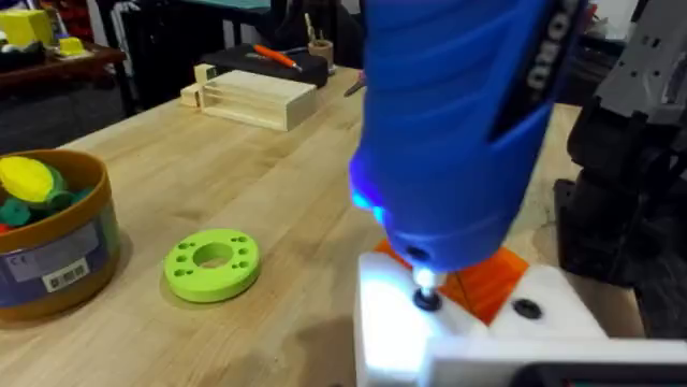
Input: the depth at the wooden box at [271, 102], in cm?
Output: 66.8 centimeters or so.
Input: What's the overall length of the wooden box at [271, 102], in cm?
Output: close to 21.1 centimeters
